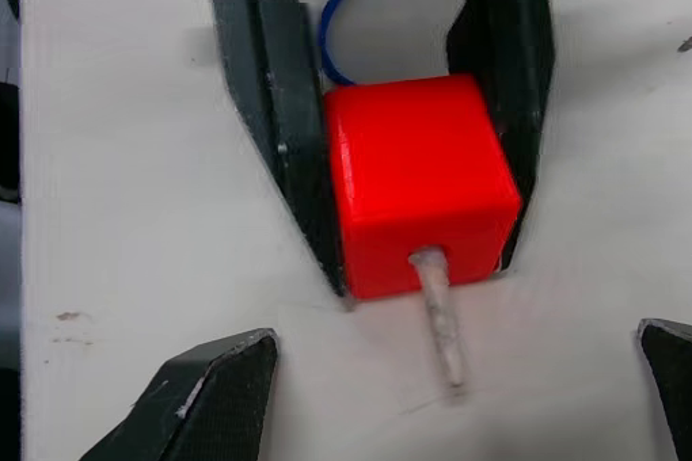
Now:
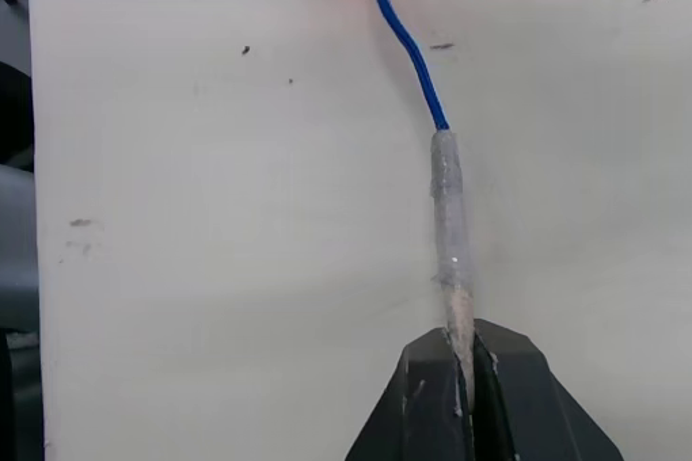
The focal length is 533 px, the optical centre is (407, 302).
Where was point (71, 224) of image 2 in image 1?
[59, 318]
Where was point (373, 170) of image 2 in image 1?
hidden
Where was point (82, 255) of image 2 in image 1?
[70, 350]
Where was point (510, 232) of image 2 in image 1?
[542, 323]
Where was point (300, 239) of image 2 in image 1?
[309, 332]
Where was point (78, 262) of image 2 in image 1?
[65, 358]
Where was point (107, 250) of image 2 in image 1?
[98, 344]
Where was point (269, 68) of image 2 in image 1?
hidden
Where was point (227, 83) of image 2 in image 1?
[229, 151]
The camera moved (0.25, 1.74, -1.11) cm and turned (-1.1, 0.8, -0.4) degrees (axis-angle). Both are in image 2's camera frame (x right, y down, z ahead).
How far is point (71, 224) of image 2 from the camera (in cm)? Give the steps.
Match in image 1: (59, 318)
Lens distortion: small
With the camera's turn undone = (59, 318) rotated by (1.1, -0.8, 0.4) degrees = (48, 305)
Shift in y = 305 - 224 = 81 px
Pixels from centre = 305 - 302 = 3 px
Depth = (focal length · move down - pixels from centre · move ahead) / shift = (533 · 1.74 - 3 · (-1.11)) / 81 = (927.42 - (-3.33)) / 81 = 930.75 / 81 = 11.5 cm
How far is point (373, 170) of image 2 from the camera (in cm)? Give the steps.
Match in image 1: hidden, so can't triangulate
Depth ≈ 12.1 cm
